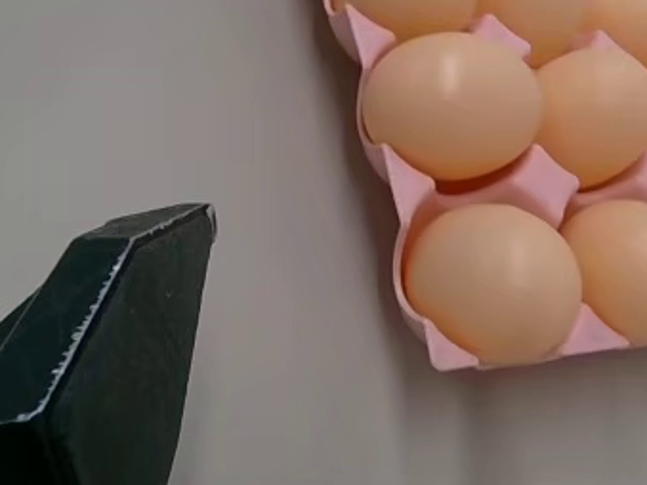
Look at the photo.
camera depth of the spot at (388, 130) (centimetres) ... 18.9
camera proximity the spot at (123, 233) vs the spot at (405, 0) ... spot at (123, 233)
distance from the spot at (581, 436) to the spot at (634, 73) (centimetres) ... 10.4
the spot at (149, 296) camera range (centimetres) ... 8.1
